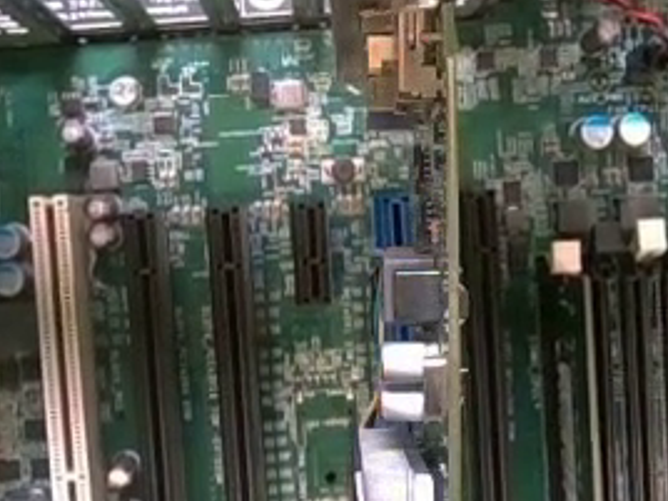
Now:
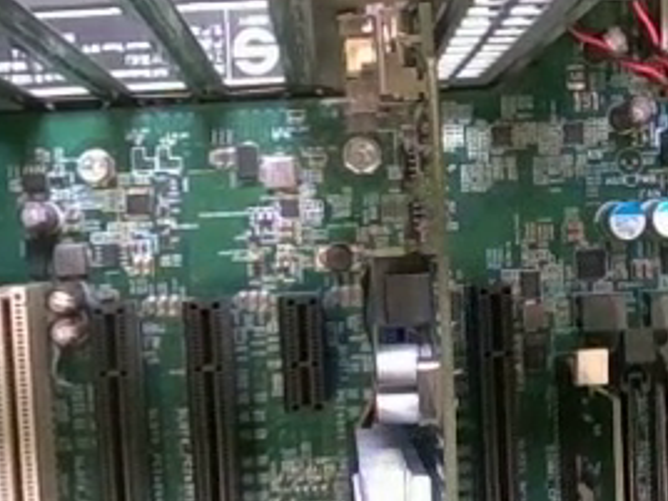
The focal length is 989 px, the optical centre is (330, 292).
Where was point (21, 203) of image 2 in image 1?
[60, 124]
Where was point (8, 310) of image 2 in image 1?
[52, 215]
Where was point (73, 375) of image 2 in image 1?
[108, 278]
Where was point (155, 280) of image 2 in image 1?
[179, 192]
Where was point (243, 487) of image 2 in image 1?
[260, 377]
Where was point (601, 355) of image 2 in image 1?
[574, 246]
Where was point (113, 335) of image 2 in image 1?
[144, 237]
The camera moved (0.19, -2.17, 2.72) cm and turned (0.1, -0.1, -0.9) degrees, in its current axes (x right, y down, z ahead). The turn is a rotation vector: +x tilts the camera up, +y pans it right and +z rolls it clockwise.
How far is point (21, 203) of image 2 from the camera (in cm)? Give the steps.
Same point in image 1: (60, 124)
Lens distortion: small
Without the rotation = (60, 124) rotated by (-0.1, 0.1, 0.9) degrees = (65, 122)
Shift in y = 122 - 203 = -81 px
Pixels from centre = 122 - 292 = -170 px
Depth = (focal length * move down - pixels from centre * move ahead) / shift = (989 * (-2.17) - (-170) * 2.72) / (-81) = (-2146.13 - (-462.4)) / (-81) = -1683.73 / (-81) = 20.8 cm
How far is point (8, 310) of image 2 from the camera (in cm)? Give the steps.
Same point in image 1: (52, 215)
Lens distortion: small
Without the rotation = (52, 215) rotated by (-0.1, 0.1, 0.9) degrees = (55, 212)
Shift in y = 212 - 310 = -98 px
Pixels from centre = 212 - 292 = -80 px
Depth = (focal length * move down - pixels from centre * move ahead) / shift = (989 * (-2.17) - (-80) * 2.72) / (-98) = (-2146.13 - (-217.6)) / (-98) = -1928.53 / (-98) = 19.7 cm
